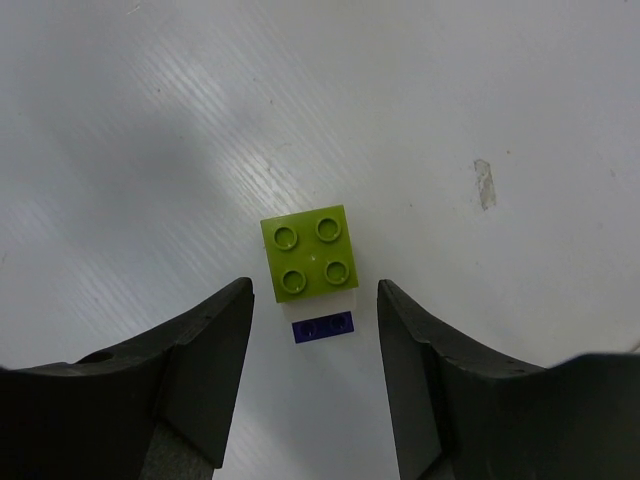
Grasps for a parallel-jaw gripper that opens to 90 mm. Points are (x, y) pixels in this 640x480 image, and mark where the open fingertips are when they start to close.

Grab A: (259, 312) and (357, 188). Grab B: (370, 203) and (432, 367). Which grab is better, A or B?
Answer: A

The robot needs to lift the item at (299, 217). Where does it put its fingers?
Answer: [[247, 262], [368, 238]]

